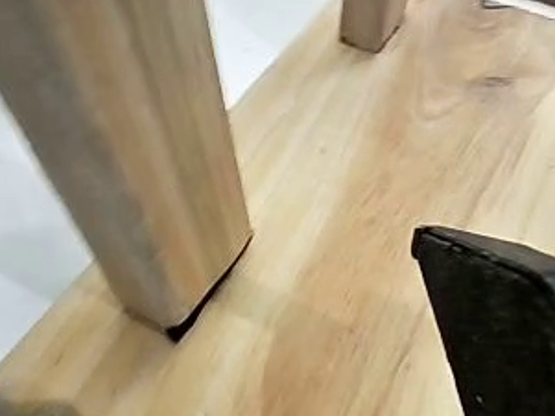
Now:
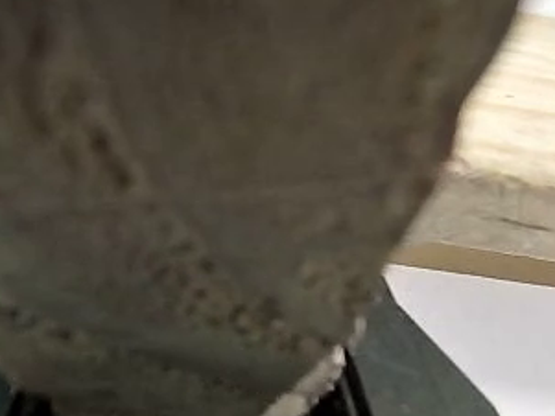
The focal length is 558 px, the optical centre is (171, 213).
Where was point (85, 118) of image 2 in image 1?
moved
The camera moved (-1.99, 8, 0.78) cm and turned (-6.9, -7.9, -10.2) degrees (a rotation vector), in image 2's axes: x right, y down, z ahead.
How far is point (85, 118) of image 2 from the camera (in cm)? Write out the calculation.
Same point in image 1: it moved, so can't triangulate
Estimated depth ≈ 4.3 cm
